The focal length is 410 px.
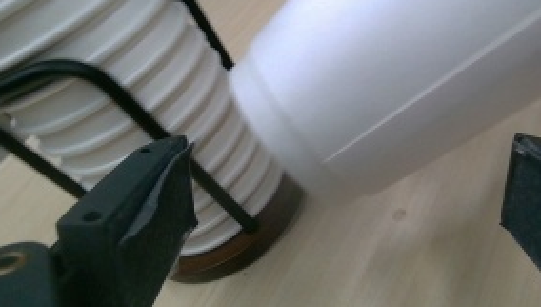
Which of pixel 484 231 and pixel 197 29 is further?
pixel 197 29

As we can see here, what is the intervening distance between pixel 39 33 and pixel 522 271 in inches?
7.38

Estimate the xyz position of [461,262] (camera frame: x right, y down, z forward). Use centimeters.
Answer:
(7.6, 4.3, 16.0)

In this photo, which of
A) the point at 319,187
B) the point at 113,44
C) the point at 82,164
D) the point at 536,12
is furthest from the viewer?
the point at 82,164

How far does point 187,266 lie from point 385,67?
15.5 cm

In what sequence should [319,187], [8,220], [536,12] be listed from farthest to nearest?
[8,220], [319,187], [536,12]

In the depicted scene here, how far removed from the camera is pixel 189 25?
0.182 m

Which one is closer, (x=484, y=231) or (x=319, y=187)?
(x=319, y=187)

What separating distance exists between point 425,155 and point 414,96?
0.022 meters

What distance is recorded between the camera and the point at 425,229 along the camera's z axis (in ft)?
0.581

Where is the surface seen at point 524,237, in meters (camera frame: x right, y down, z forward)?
(0.057, 0.019, 0.089)

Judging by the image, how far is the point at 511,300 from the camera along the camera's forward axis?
0.143 metres

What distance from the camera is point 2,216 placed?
1.240ft

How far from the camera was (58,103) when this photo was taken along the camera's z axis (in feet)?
0.502

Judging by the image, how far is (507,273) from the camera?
0.488ft

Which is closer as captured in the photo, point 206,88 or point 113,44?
point 113,44

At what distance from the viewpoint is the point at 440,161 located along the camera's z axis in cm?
19.6

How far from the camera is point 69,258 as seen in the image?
69 mm

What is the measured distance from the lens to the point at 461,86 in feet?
0.312

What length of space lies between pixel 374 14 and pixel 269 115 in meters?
0.038

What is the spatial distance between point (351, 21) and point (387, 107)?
0.023 m

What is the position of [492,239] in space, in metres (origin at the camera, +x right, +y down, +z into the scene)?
(0.089, 0.034, 0.160)

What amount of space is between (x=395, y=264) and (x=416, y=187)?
40 mm
